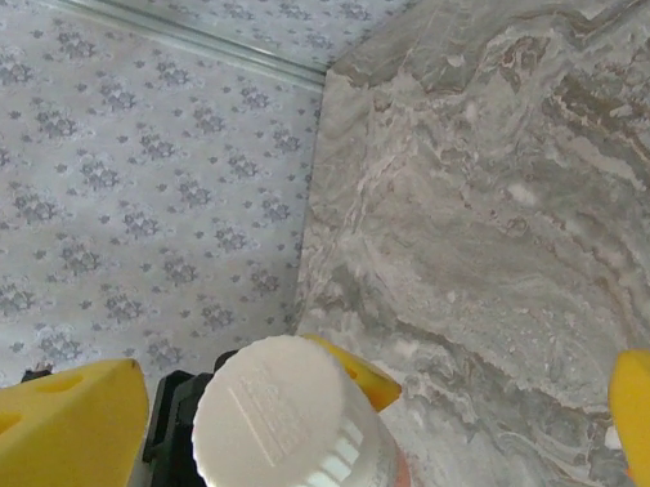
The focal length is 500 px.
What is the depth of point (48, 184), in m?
0.661
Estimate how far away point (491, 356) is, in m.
0.394
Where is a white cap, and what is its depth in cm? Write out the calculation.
Location: (283, 419)
Opposite edges: (196, 416), (375, 416)
Size in the image = 375 − 196 = 179 px
True size ≈ 4.6 cm
Depth = focal length × true size ÷ size in the image = 500 × 4.6 ÷ 179 = 12.8 cm
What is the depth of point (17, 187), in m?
0.643
